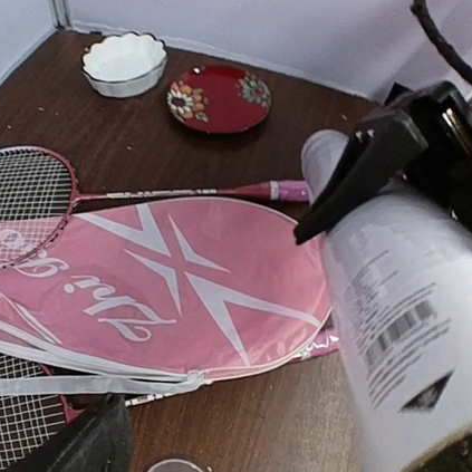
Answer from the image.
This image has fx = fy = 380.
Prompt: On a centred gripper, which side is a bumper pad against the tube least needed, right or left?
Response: Left.

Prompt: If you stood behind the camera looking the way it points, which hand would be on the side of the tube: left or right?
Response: Right.

